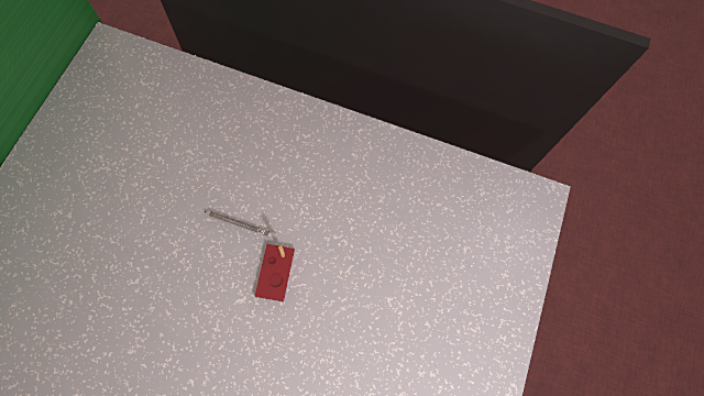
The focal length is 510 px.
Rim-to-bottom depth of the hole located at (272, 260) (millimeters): 5
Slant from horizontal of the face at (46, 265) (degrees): 0
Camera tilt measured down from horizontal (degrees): 70
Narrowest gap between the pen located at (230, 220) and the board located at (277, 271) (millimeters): 12
